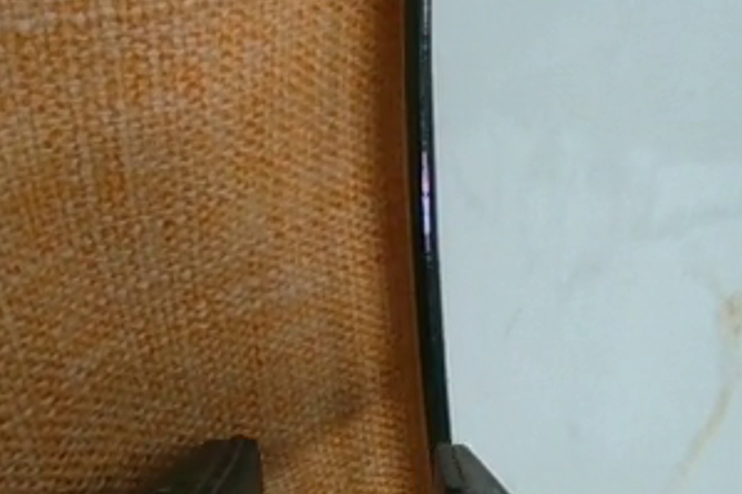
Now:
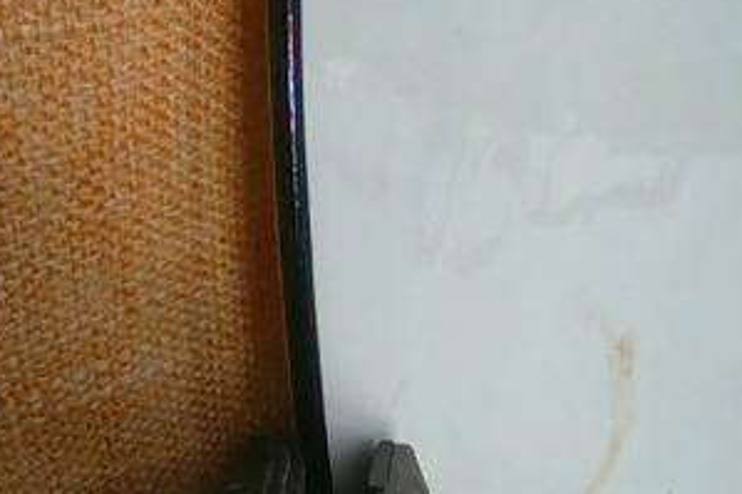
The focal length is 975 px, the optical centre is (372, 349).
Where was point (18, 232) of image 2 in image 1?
[198, 165]
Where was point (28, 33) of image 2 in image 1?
[213, 0]
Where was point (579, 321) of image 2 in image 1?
[691, 281]
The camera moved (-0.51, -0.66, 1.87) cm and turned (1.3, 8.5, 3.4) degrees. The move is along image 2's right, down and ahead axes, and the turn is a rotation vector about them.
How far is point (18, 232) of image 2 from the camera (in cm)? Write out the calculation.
In image 1: (198, 165)
Lens distortion: small
Without the rotation = (198, 165) rotated by (-1.3, -8.5, -3.4) degrees = (34, 196)
Parallax in y = 196 - 232 = -36 px
Pixels from centre = 196 - 349 = -153 px
Depth = (focal length * move down - pixels from centre * move ahead) / parallax = (975 * (-0.66) - (-153) * 1.87) / (-36) = (-643.5 - (-286.11)) / (-36) = -357.39 / (-36) = 9.9 cm
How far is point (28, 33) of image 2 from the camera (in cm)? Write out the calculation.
In image 1: (213, 0)
Lens distortion: small
Without the rotation = (213, 0) rotated by (-1.3, -8.5, -3.4) degrees = (41, 27)
Parallax in x = 41 - 28 = 13 px
Pixels from centre = 41 - 372 = -331 px
Depth = (focal length * move right - pixels from centre * move ahead) / parallax = (975 * (-0.51) - (-331) * 1.87) / 13 = (-497.25 - (-618.97)) / 13 = 121.72 / 13 = 9.4 cm
